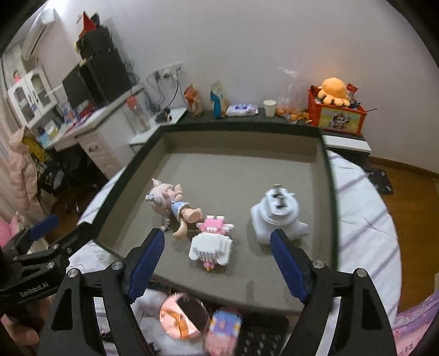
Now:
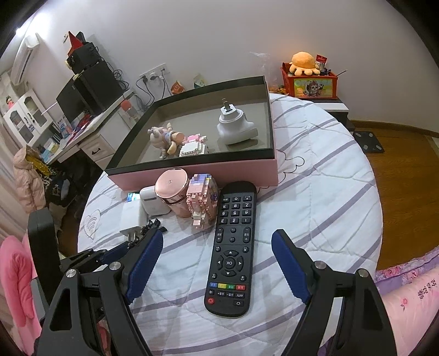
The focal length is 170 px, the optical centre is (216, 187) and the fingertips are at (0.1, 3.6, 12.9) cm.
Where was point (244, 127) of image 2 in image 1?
[292, 230]
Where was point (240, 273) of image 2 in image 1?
out of view
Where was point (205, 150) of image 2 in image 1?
[229, 251]
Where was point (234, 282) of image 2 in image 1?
out of view
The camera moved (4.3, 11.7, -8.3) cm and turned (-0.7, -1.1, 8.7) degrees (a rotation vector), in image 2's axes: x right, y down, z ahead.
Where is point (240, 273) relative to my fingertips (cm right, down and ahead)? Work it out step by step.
In image 1: out of view, so can't triangulate
Depth ≈ 14.5 cm
Right of the camera ≈ 2.3 cm
Down from the camera ≈ 8.1 cm
From the fingertips = (right, down, depth) - fingertips = (2.3, 8.1, 14.5) - (0.1, 3.6, 12.9) = (2.2, 4.5, 1.6) cm
Would closing now pinch that exact spot? no
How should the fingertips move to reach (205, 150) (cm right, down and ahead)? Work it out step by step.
In image 1: (229, 251)
Lens distortion: small
Corrected for the turn = (229, 251) rotated by (0.7, 1.1, -8.7) degrees = (242, 246)
Shift in y = 246 - 150 = 96 px
Pixels from centre = 246 - 187 = 59 px
Depth = (focal length * move down - pixels from centre * move ahead) / shift = (170 * 11.7 - 59 * (-8.3)) / 96 = (1989 - (-489.7)) / 96 = 2478.7 / 96 = 25.8 cm
Right of the camera ≈ -1.7 cm
Down from the camera ≈ -5.9 cm
From the fingertips = (right, down, depth) - fingertips = (-1.7, -5.9, 25.8) - (0.1, 3.6, 12.9) = (-1.8, -9.5, 12.9) cm
Would closing now pinch that exact spot? no
